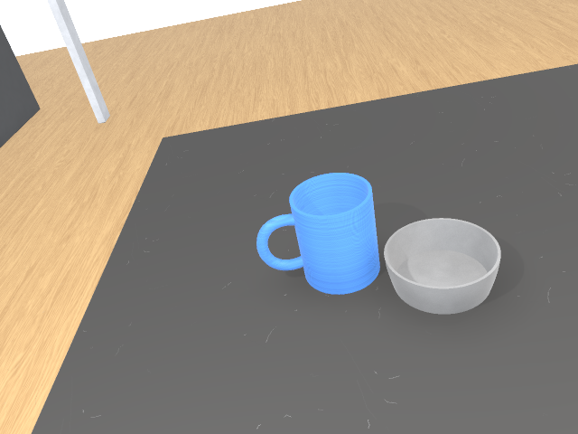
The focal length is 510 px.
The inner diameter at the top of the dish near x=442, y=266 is 89mm.
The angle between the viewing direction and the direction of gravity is 57 degrees.
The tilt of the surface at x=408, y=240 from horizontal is 80 degrees.
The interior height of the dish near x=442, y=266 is 31mm.
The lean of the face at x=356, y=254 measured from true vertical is 0 degrees.
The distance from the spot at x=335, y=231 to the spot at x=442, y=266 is 113mm.
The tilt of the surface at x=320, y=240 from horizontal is 90 degrees.
